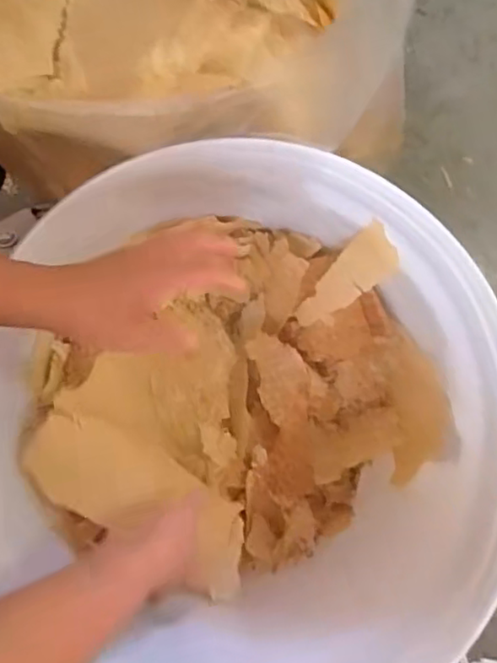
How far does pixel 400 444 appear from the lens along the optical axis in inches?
29.51

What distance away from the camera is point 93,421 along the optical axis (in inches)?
25.35

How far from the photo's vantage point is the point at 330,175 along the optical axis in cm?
53.9

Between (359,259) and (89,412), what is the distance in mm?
327

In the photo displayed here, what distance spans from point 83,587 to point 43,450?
18.7 cm

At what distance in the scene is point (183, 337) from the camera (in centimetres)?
47.4

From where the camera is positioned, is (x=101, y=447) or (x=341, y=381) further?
(x=341, y=381)

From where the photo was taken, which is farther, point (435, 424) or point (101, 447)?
point (435, 424)

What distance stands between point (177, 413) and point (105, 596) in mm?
300

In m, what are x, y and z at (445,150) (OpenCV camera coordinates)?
(0.302, -0.288, 0.923)

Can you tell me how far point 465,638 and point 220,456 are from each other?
298 millimetres

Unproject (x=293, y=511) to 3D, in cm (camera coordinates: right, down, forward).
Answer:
(4.6, 19.0, 75.9)

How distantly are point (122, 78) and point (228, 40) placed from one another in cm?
12.0

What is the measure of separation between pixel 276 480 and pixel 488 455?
261mm

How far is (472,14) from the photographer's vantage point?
0.96 metres

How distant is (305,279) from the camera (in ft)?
2.39

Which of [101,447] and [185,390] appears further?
[185,390]

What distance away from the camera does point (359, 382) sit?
30.99 inches

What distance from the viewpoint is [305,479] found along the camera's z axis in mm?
759

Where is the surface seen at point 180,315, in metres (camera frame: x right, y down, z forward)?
(-0.054, -0.018, 0.474)

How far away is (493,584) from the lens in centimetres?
51.7
